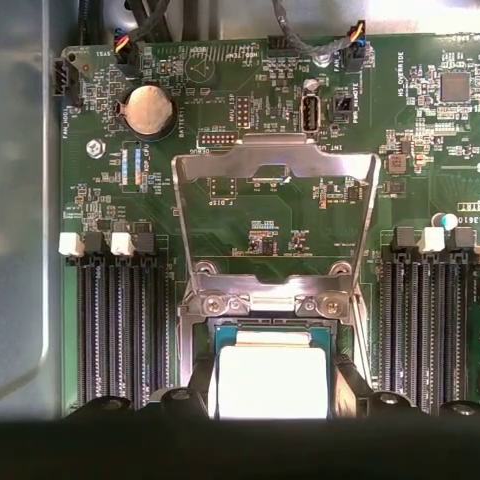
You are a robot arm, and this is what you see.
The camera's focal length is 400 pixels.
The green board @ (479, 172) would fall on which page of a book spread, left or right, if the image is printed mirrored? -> left
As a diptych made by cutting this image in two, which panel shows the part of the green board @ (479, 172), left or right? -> right
